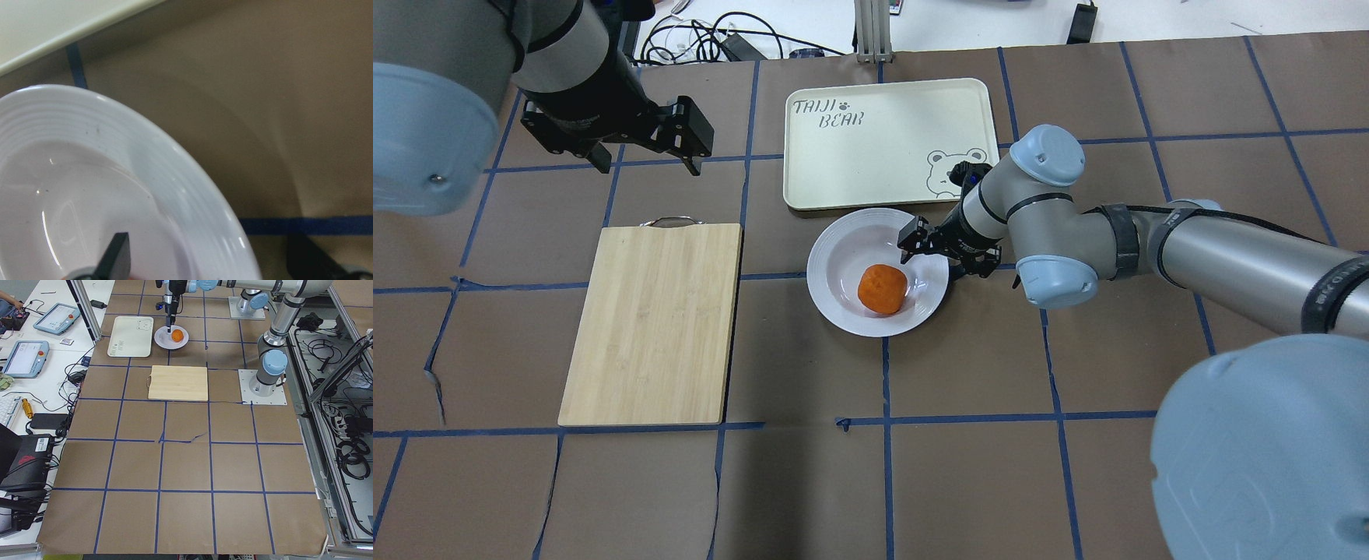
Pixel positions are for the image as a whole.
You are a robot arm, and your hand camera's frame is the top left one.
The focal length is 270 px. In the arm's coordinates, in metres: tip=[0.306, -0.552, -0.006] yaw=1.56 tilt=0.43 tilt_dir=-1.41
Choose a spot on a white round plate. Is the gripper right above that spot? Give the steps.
White round plate: pixel (174, 175)
Going straight down, the gripper lands at: (208, 239)
Error right in the image ≈ -0.001 m
Error up in the image ≈ 0.051 m
Image right, in the arm's axes = (cos(yaw), sin(yaw)) = (cos(1.56), sin(1.56)) = (0.011, 1.000)
Image up, in the arm's axes = (-sin(yaw), cos(yaw)) = (-1.000, 0.011)
Move = error right * image right + error up * image up = -0.001 * (0.011, 1.000) + 0.051 * (-1.000, 0.011) = (-0.051, 0.000) m
New position = tip + move = (0.306, -0.552) + (-0.051, 0.000) = (0.255, -0.552) m
Length of the move = sqrt((-0.051)^2 + 0.000^2) = 0.051 m
Lined up (within 0.02 m)? 0.051 >= 0.02, so no
